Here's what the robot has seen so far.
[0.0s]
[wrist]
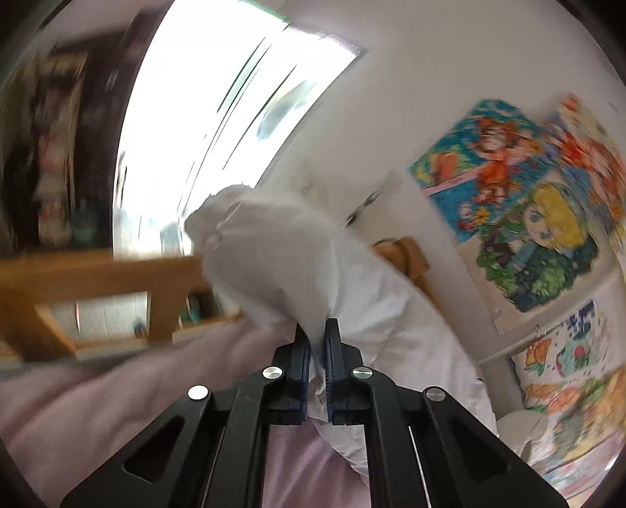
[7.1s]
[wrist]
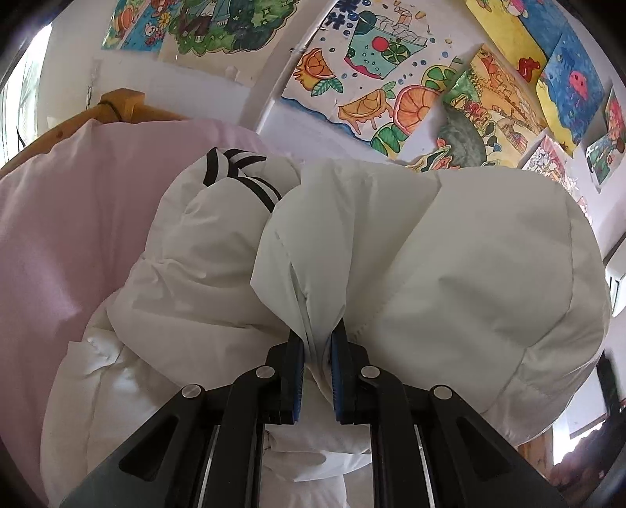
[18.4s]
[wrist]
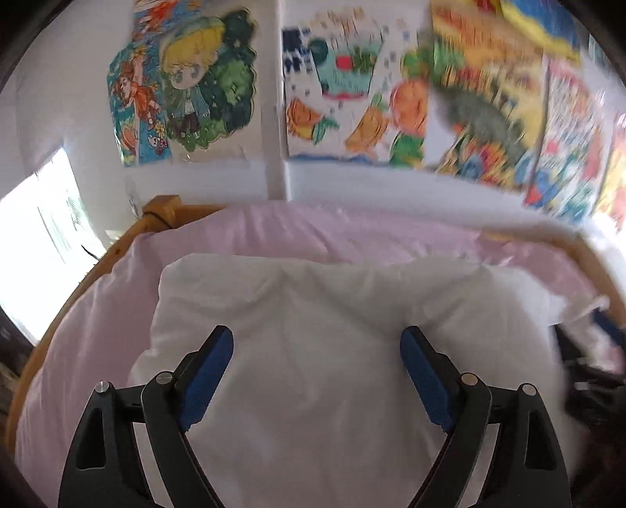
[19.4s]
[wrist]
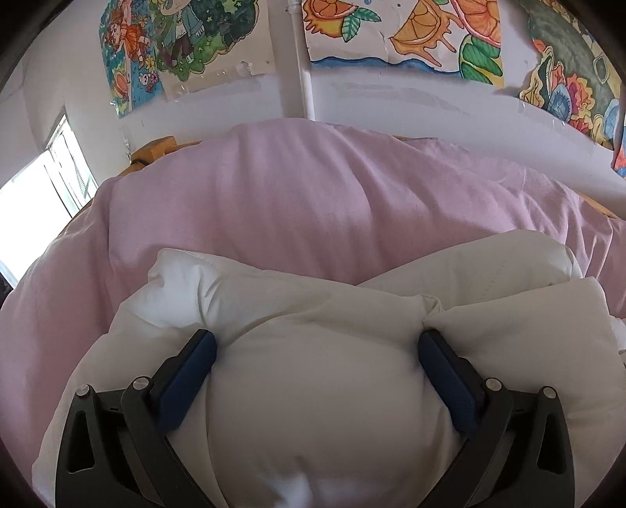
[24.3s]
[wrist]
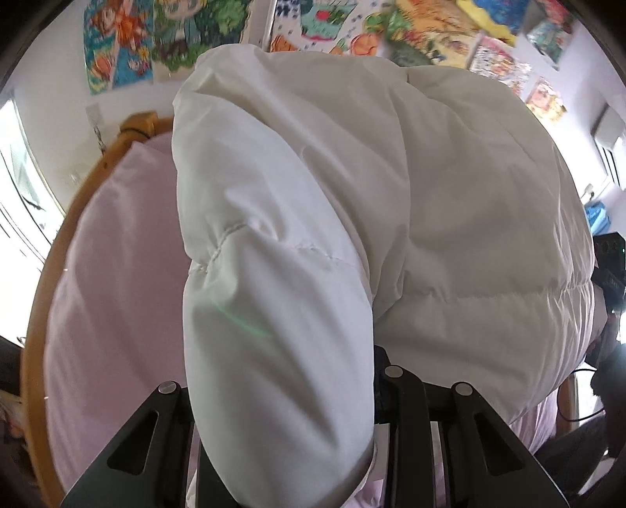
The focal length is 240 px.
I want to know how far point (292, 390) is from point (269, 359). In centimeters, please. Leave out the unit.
1.2

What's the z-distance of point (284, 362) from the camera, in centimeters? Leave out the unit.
6.4

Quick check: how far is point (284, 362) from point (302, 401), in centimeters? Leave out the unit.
1.3

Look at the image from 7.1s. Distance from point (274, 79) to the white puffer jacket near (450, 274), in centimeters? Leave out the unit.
43.8

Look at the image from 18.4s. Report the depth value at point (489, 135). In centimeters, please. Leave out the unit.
35.9

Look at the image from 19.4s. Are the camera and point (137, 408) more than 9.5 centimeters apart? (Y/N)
N

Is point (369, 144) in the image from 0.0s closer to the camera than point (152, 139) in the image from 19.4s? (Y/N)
N

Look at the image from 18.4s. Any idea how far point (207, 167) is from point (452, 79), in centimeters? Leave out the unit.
55.9

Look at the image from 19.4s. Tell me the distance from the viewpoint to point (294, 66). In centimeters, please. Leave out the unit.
25.0

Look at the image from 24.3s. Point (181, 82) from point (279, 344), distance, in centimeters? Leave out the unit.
67.3

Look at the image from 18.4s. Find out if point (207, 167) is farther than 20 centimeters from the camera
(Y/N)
Y

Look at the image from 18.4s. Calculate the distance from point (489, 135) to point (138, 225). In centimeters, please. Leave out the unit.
84.7

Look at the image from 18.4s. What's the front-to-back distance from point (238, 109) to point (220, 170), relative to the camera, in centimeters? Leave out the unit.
6.9

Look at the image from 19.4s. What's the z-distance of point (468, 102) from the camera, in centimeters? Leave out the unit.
21.9

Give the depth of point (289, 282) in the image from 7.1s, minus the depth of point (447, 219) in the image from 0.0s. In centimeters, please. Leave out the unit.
-43.2

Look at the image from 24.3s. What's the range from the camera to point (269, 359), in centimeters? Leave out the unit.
6.4

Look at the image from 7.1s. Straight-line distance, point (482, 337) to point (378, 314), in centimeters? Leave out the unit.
7.0

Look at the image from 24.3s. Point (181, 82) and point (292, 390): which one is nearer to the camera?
point (292, 390)

